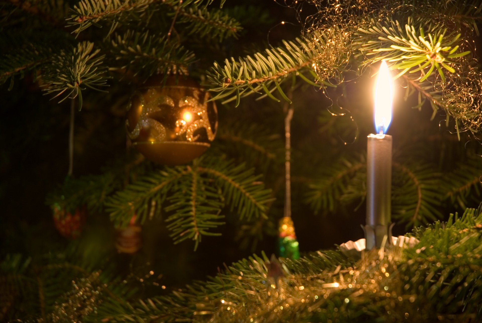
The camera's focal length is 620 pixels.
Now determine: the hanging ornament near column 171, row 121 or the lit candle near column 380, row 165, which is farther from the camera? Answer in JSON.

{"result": "hanging ornament"}

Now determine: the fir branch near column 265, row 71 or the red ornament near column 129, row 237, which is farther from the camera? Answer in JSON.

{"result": "red ornament"}

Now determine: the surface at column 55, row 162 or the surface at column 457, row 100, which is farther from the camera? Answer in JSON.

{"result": "surface at column 55, row 162"}

